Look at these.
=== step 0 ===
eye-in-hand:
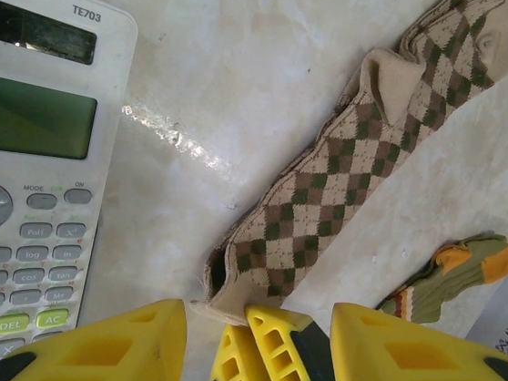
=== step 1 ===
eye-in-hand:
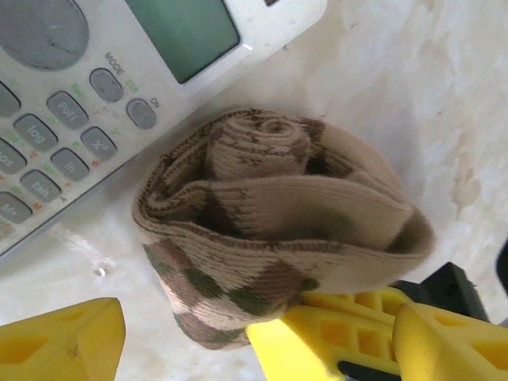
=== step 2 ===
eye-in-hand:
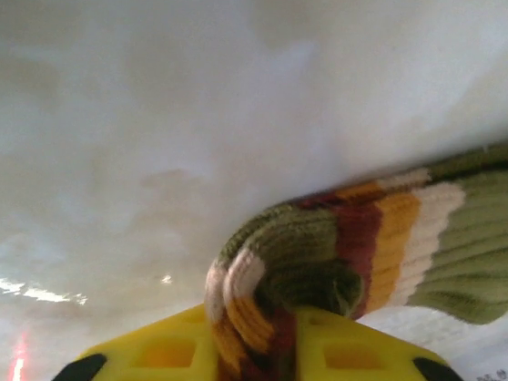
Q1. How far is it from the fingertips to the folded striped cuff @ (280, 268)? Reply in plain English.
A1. Close to 0.024 metres.

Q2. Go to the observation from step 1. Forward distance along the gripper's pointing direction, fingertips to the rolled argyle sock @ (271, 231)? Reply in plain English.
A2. Approx. 0.017 metres.

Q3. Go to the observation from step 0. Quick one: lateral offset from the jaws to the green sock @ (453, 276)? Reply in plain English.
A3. Just about 0.236 metres to the right.

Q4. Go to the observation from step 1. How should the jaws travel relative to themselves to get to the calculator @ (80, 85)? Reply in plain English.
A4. 0.044 metres to the left, 0.056 metres up and 0.020 metres forward, relative to the hand.

